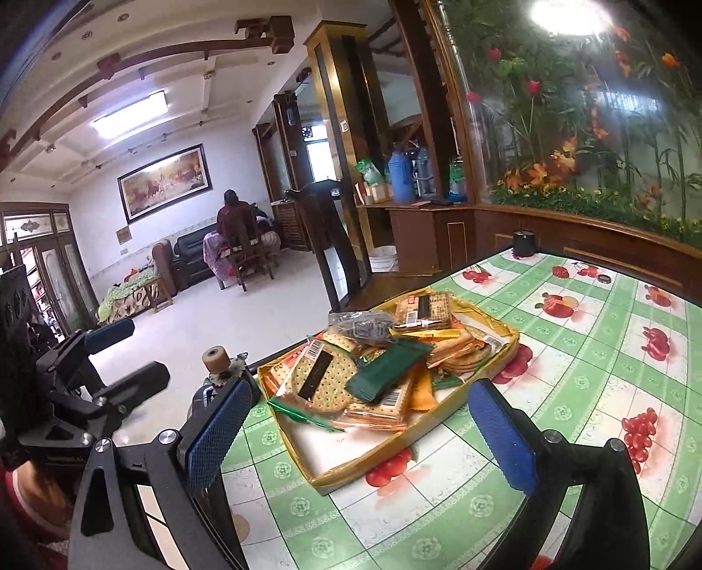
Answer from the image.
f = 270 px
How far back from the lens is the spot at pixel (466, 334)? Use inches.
Approximately 11.1 inches

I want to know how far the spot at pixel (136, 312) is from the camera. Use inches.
Approximately 133.4 inches

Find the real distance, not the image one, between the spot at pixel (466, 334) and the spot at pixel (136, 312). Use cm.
Approximately 493.5 centimeters

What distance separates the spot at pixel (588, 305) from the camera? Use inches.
Approximately 13.7 inches

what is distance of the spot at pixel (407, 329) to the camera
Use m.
Approximately 0.299 meters

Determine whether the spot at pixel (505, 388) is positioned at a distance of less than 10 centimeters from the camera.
No

